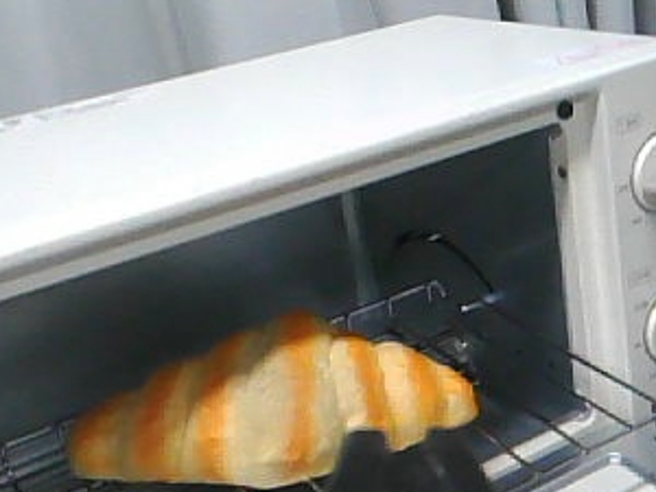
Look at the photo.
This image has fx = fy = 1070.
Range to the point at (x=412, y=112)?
39.4 cm

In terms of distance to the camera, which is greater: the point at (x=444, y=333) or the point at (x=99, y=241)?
The point at (x=444, y=333)

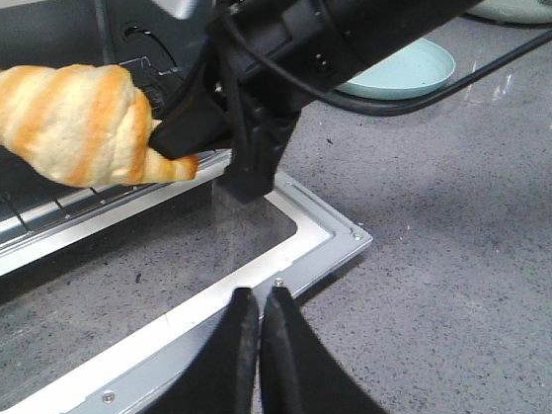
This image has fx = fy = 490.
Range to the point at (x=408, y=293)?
36.4 cm

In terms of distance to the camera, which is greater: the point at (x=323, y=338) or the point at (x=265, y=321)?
The point at (x=323, y=338)

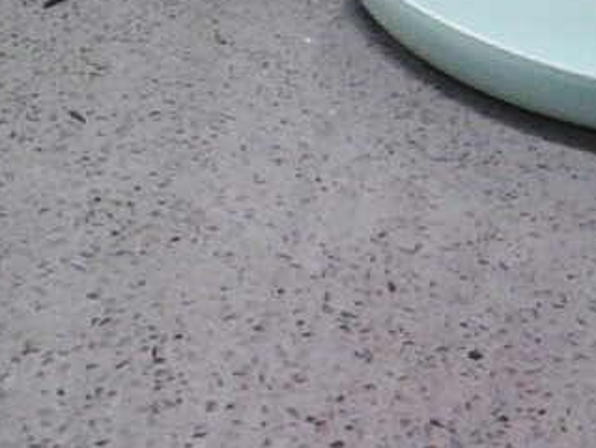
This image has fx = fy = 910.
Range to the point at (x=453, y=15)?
36.1 cm

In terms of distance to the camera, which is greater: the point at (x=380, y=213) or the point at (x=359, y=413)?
The point at (x=380, y=213)

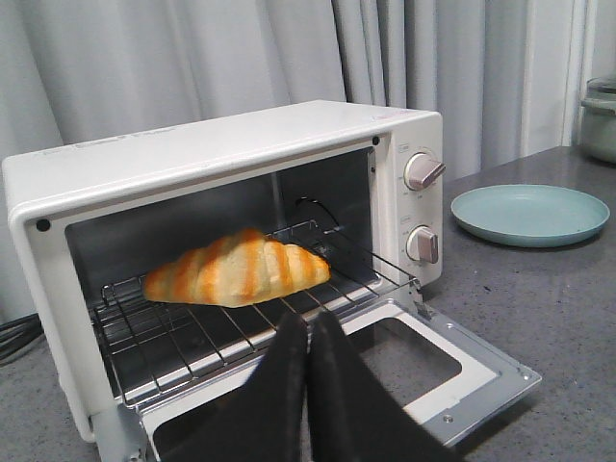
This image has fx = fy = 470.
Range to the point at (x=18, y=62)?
50.8 cm

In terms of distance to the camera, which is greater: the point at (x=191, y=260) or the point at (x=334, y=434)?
The point at (x=191, y=260)

